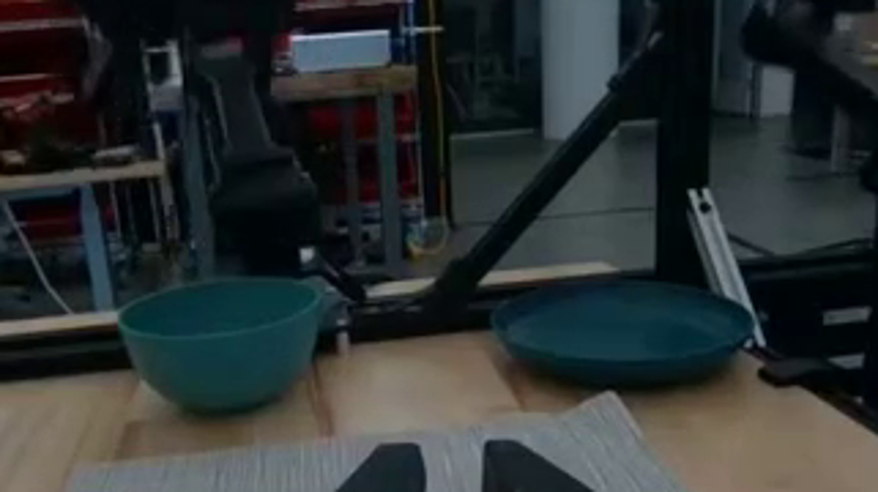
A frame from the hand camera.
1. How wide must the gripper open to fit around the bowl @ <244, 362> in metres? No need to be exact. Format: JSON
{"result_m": 0.13}
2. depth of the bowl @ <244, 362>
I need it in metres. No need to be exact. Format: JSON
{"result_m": 0.60}
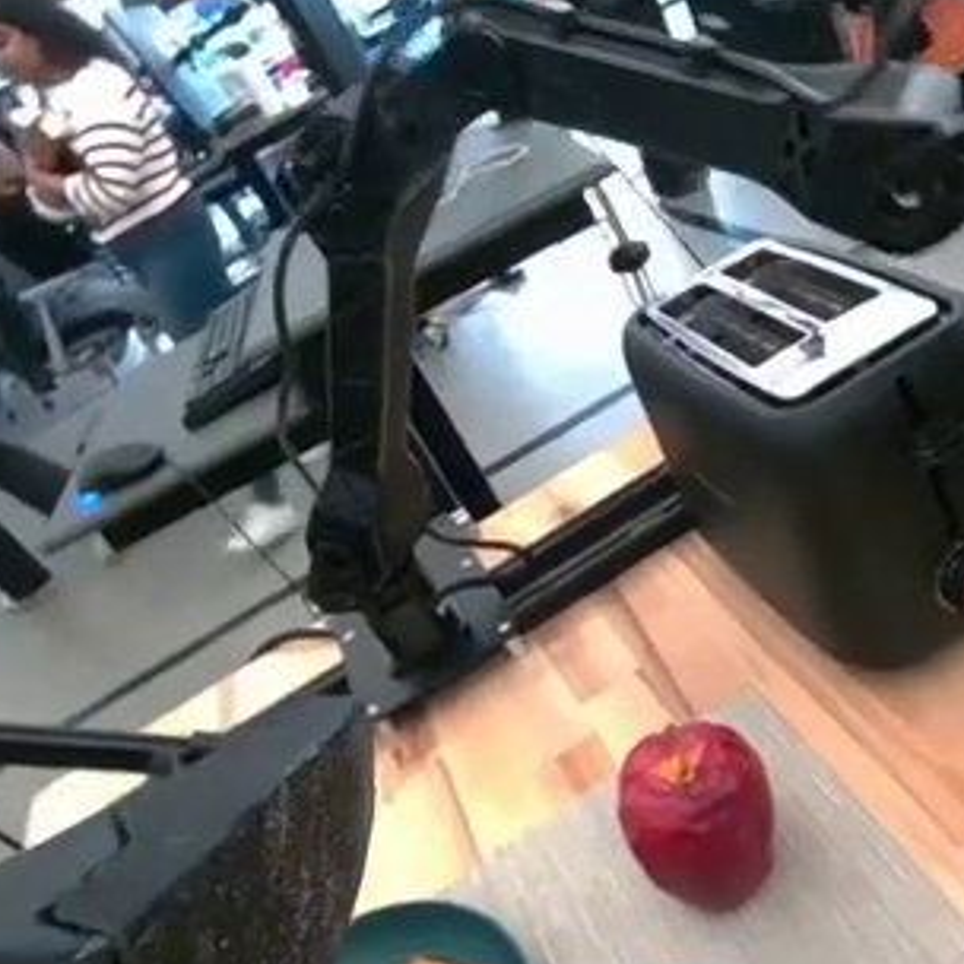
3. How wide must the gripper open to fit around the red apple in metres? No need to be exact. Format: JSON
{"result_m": 0.07}
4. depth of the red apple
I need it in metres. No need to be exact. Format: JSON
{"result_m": 0.46}
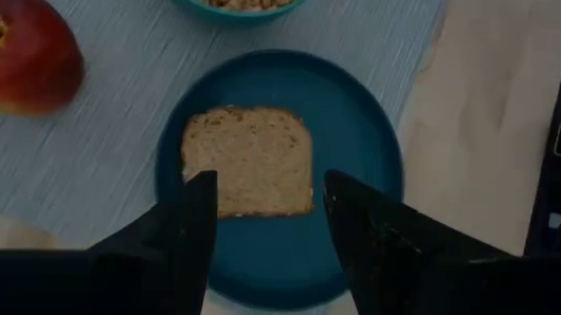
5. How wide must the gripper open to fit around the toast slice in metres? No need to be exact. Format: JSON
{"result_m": 0.11}
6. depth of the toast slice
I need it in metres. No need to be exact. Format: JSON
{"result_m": 0.28}
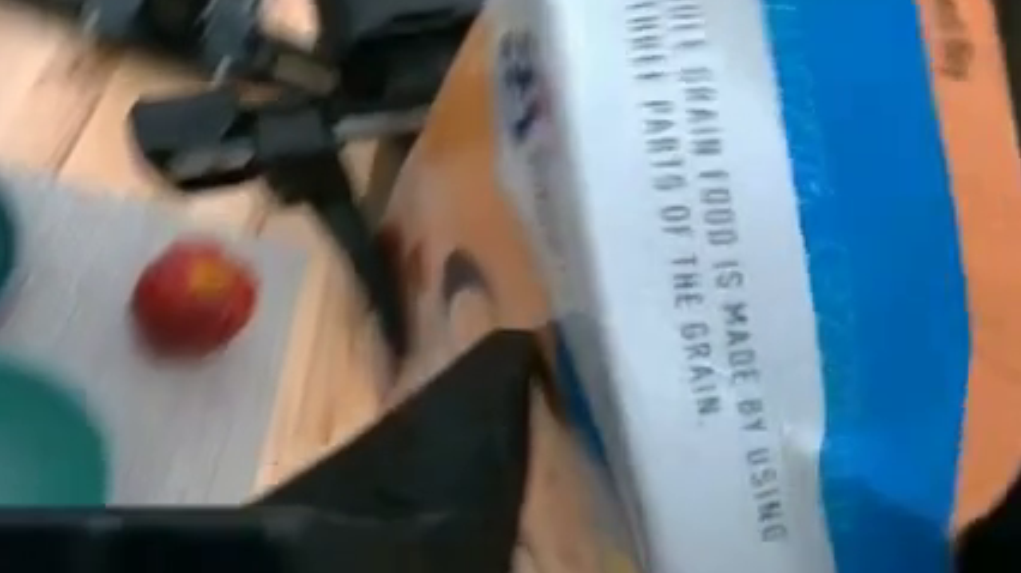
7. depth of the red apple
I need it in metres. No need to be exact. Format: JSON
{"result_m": 0.49}
